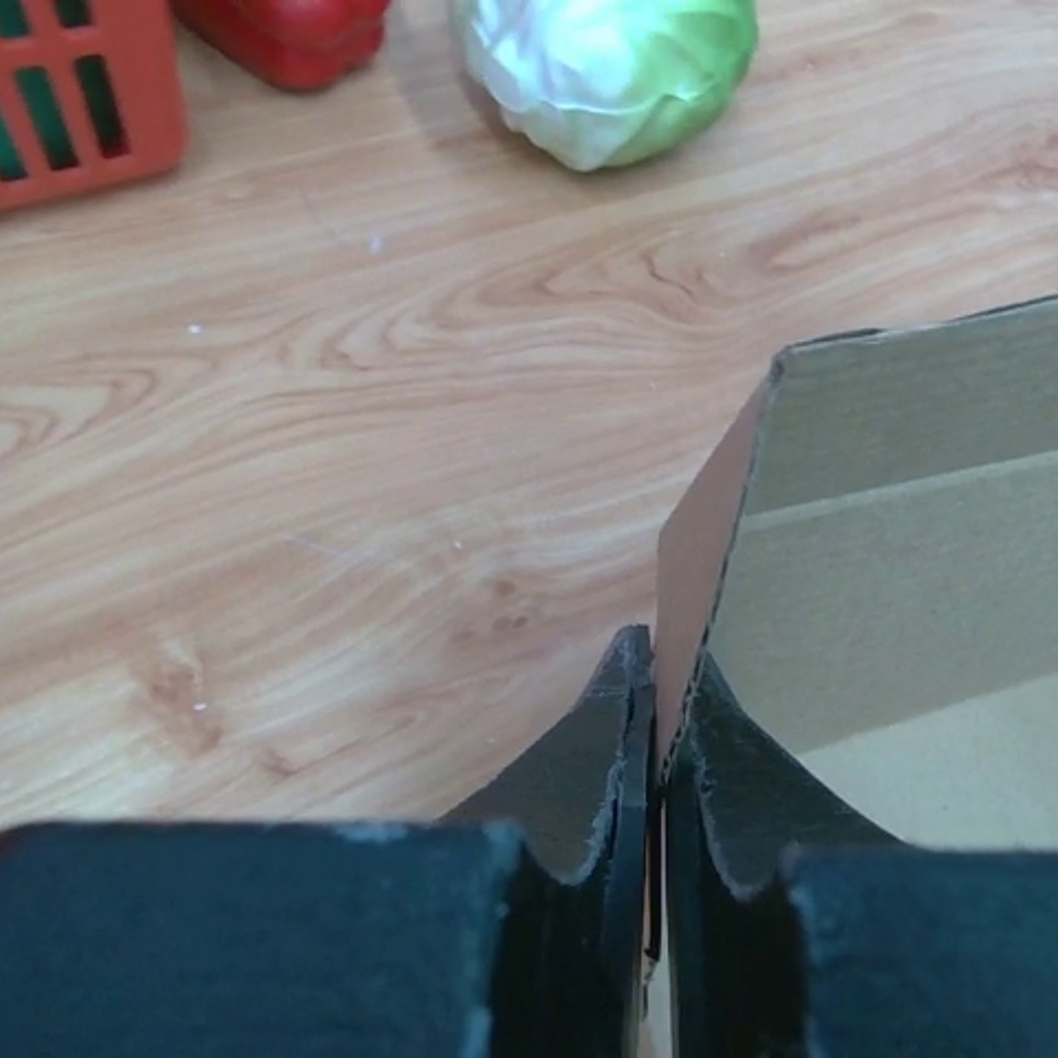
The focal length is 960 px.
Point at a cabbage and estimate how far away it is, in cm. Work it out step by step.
Pixel: (607, 76)
Opposite edges: (481, 85), (737, 85)
Span in pixels = 737 − 481 = 256 px
Physical span ≈ 8.5 cm
Distance from the camera = focal length × physical span ÷ span in pixels = 960 × 8.5 ÷ 256 = 31.9 cm
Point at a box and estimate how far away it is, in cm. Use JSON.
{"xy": [1003, 497], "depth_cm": 14.7}
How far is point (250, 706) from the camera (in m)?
0.257
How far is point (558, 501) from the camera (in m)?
0.298
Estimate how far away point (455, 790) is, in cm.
25.9
